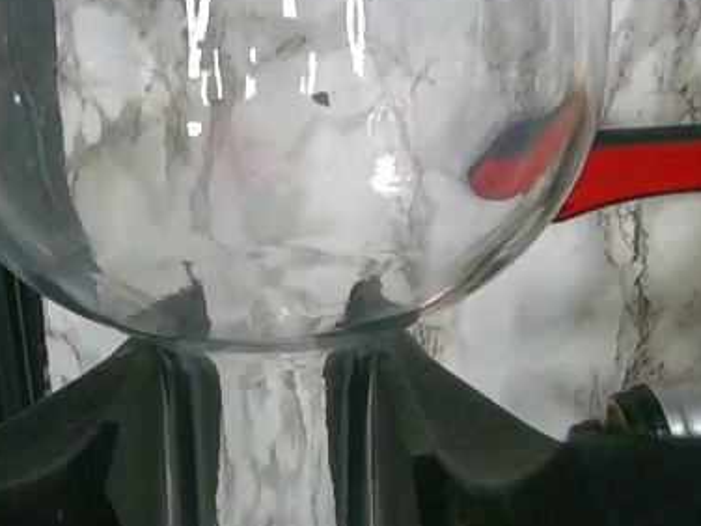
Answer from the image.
How far is the point at (58, 441) from where the picture was taken? A rough figure will do. Don't use digits.

Seventy-eight millimetres.

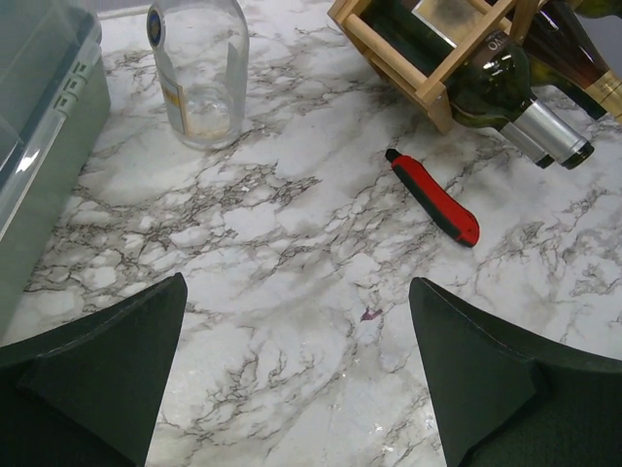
How far is the point at (306, 223) from where the picture was taken? A rough figure will do. Don't use digits.

Four hundred thirty-eight millimetres.

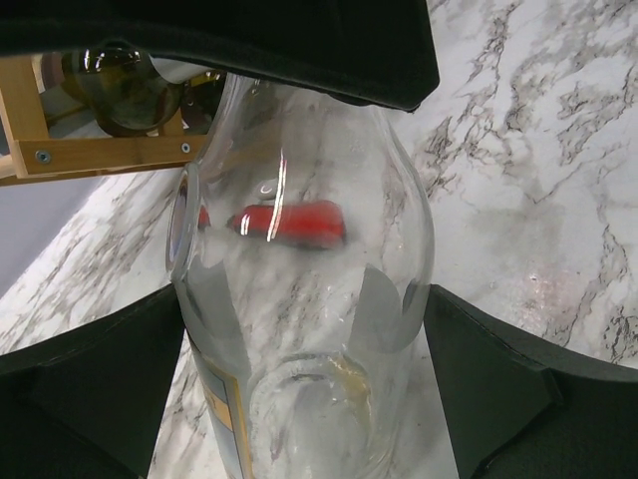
How far is the point at (441, 179) from where the picture was taken? A rough figure will do. Don't use digits.

Two hundred eighty-five millimetres.

